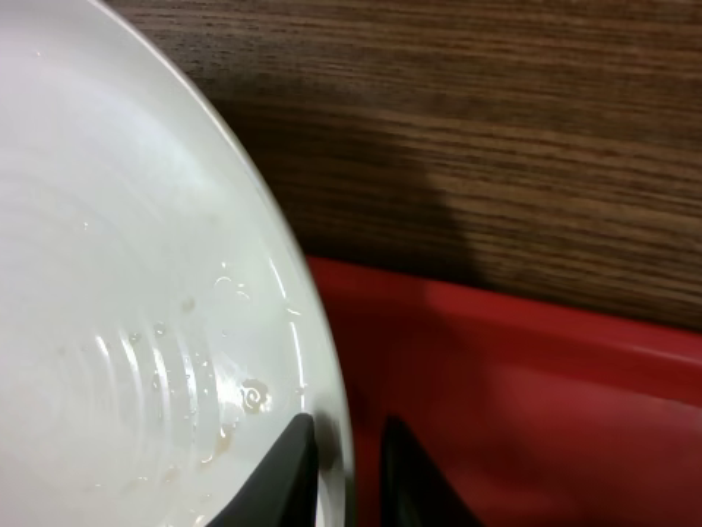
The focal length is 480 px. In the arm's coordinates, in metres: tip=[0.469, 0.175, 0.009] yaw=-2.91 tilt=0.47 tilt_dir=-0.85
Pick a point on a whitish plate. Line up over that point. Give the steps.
Whitish plate: pixel (91, 248)
Where the gripper would land: (347, 436)
Error right in the image: about -0.060 m
Error up in the image: about 0.038 m
Image right, in the arm's axes = (cos(yaw), sin(yaw)) = (cos(-2.91), sin(-2.91)) = (-0.973, -0.230)
Image up, in the arm's axes = (-sin(yaw), cos(yaw)) = (0.230, -0.973)
Move = error right * image right + error up * image up = -0.060 * (-0.973, -0.230) + 0.038 * (0.230, -0.973) = (0.067, -0.023) m
Goal = tip + move = (0.469, 0.175) + (0.067, -0.023) = (0.536, 0.152) m
Distance to move = sqrt(0.067^2 + (-0.023)^2) = 0.071 m
Lined up already (within 0.02 m)? 0.071 >= 0.02, so no
